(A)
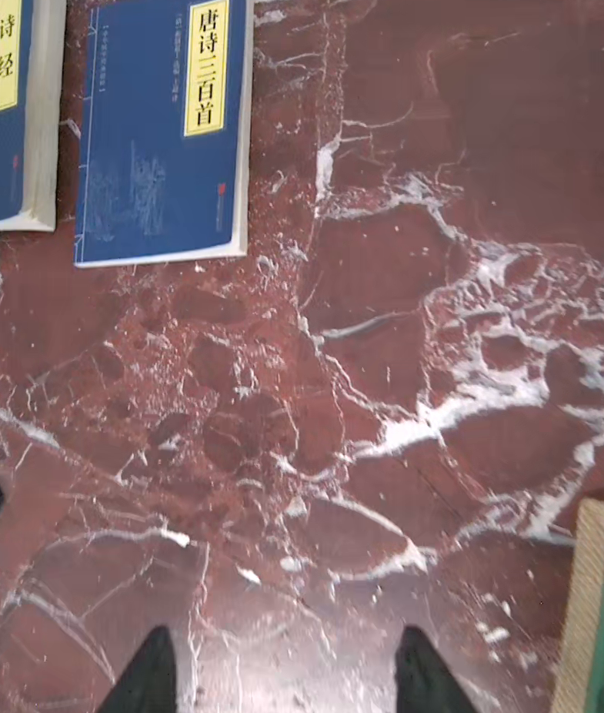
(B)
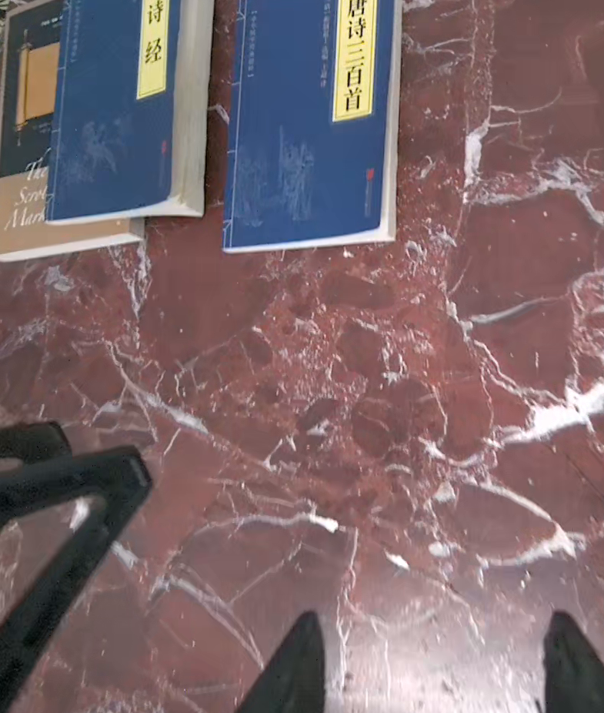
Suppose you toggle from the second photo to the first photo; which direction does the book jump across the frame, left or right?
left

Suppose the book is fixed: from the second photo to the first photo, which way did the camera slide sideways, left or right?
right

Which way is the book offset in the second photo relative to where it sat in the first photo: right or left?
right

